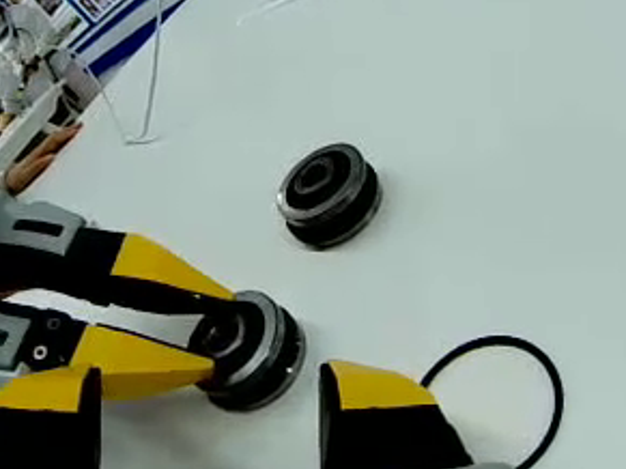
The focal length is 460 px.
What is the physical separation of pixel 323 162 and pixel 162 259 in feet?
0.249

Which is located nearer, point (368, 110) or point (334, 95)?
point (368, 110)

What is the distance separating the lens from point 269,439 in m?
0.142

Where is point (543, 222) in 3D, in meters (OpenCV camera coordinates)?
(0.076, -0.001, 0.136)

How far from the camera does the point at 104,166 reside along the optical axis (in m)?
0.448

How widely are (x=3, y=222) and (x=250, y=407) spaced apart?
12.7 centimetres

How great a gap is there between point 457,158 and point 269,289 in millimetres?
93

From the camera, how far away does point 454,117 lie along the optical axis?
19.1cm

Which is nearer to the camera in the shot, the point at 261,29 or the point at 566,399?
the point at 566,399

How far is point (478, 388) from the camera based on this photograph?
11.8 centimetres

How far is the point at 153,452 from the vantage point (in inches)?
6.37

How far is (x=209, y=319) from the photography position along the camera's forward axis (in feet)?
0.542

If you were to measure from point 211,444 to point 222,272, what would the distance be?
87 millimetres

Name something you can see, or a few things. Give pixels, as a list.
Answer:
- thin black rubber ring (558, 388)

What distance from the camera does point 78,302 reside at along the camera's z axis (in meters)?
0.281

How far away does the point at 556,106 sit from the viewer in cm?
15.8

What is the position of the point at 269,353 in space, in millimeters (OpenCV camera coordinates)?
(-13, 39, 145)

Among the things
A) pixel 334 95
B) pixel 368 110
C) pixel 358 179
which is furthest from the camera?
pixel 334 95
